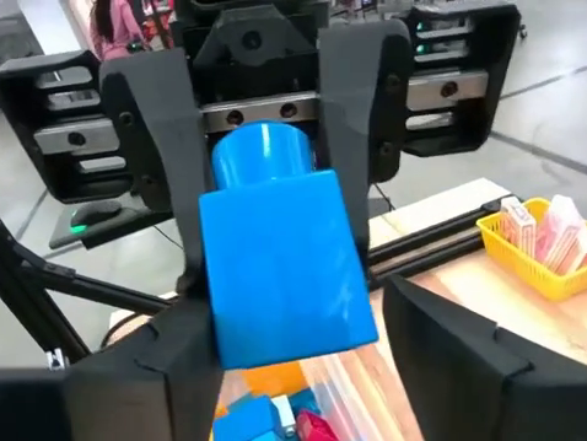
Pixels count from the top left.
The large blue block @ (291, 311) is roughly 3 centimeters across.
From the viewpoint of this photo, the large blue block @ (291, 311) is 8 centimeters away.
